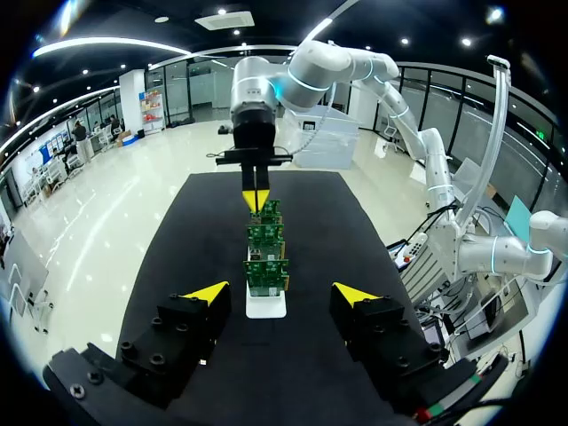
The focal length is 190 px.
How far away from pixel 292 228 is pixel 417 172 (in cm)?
389.5

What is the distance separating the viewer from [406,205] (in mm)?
2121

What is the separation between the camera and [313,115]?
222.4cm

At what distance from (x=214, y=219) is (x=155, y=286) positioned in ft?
0.892

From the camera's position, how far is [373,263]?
450 millimetres

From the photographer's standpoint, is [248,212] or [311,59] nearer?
[311,59]

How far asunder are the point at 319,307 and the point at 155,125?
6.347 metres

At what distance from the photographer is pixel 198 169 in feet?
8.180

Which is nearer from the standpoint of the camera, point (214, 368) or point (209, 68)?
point (214, 368)

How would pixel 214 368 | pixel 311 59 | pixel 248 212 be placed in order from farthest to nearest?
pixel 248 212
pixel 311 59
pixel 214 368

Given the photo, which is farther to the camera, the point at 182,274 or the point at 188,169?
the point at 188,169

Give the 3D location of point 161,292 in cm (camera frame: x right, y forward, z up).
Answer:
(-28.7, 33.8, -17.7)

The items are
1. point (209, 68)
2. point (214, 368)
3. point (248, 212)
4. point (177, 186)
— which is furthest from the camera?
point (209, 68)

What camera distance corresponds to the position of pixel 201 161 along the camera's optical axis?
106.93 inches

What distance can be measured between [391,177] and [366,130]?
128.08 inches

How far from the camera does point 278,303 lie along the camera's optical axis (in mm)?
353

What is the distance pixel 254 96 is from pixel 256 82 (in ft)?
0.161

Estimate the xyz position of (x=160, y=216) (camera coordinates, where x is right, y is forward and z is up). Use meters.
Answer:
(-1.348, 1.683, -0.010)

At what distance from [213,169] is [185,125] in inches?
154.78

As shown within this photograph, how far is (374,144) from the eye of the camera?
4.190 metres

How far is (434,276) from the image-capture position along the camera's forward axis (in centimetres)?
55.3

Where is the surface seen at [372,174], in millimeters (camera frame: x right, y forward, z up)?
(1382, 2712, 667)

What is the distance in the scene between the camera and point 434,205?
0.589 m
